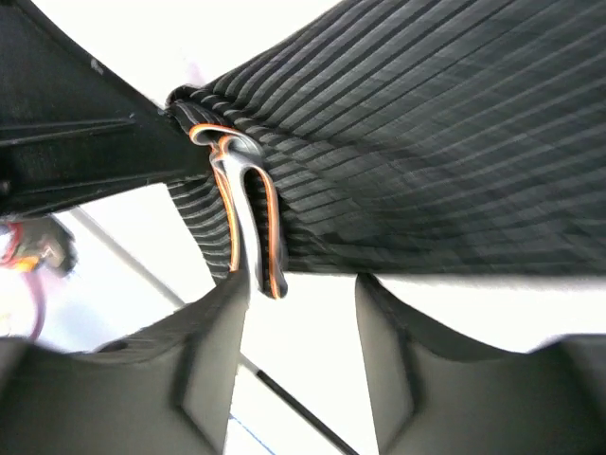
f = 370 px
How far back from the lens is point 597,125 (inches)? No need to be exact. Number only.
4
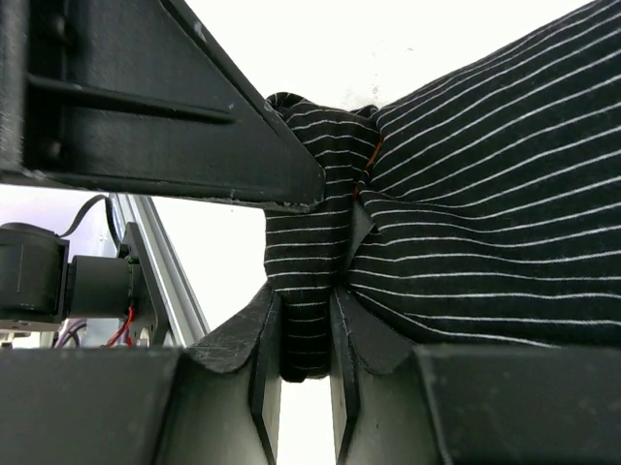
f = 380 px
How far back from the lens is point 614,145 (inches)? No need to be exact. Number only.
3
